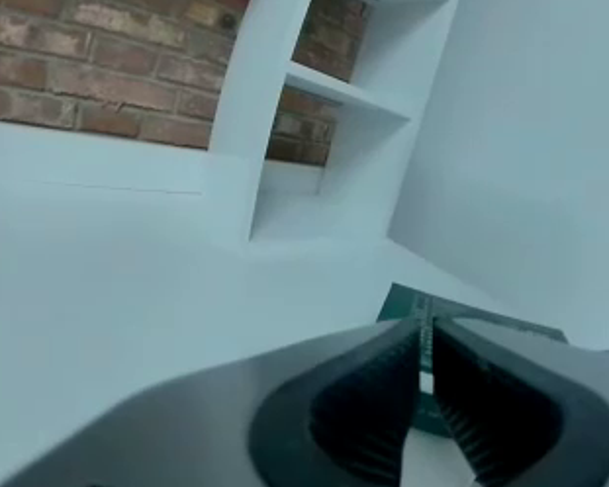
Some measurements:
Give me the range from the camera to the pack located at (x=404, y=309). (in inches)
That's 8.8 in.

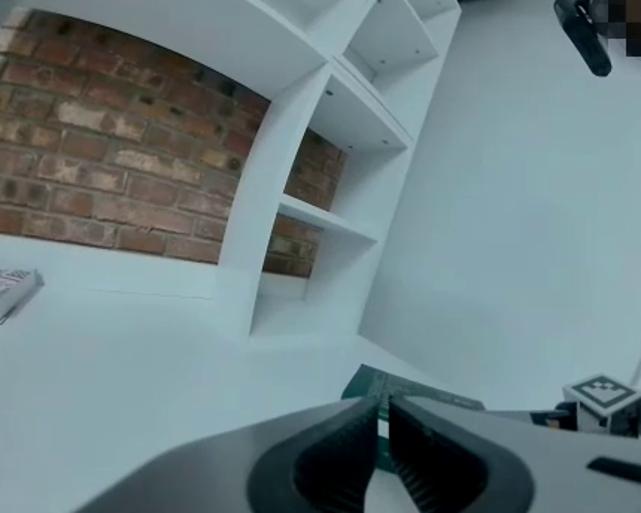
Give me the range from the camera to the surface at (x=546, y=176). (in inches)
That's 17.6 in.

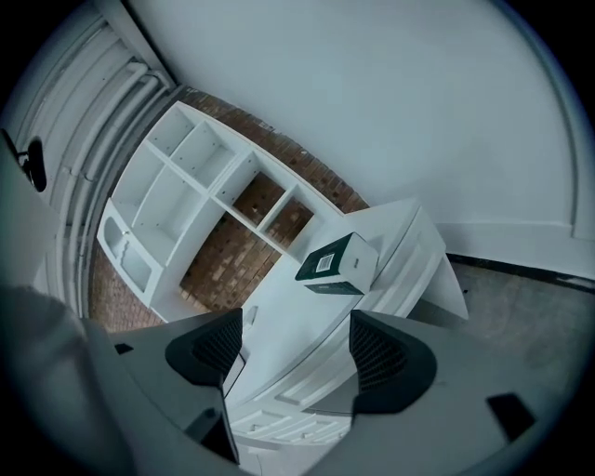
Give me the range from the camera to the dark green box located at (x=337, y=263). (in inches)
That's 8.0 in.

